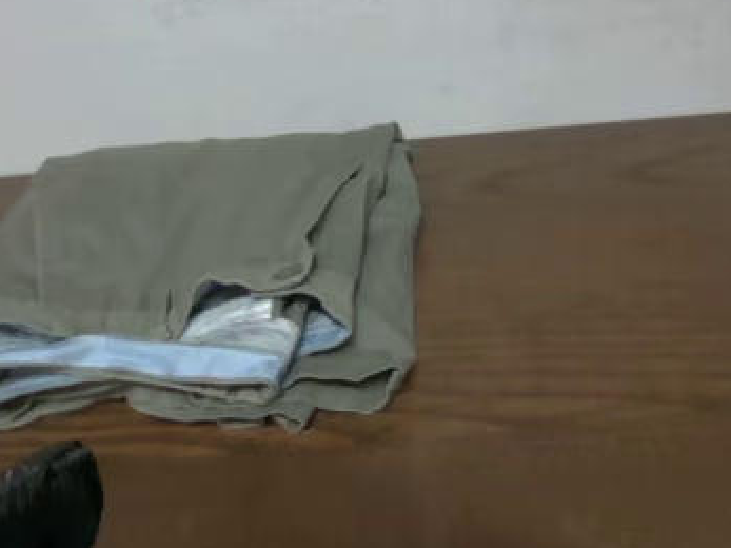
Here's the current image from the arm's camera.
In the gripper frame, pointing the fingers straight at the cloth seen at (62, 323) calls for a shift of 18 centimetres to the left and 12 centimetres down.
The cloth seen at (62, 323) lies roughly 31 centimetres from the fingertips.
